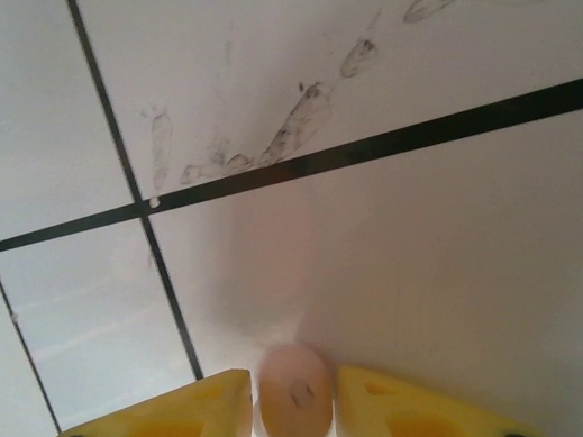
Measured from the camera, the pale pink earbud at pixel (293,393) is 9.3 centimeters away.
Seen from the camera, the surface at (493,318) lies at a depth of 7.4 centimeters.
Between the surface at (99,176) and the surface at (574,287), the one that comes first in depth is the surface at (574,287).
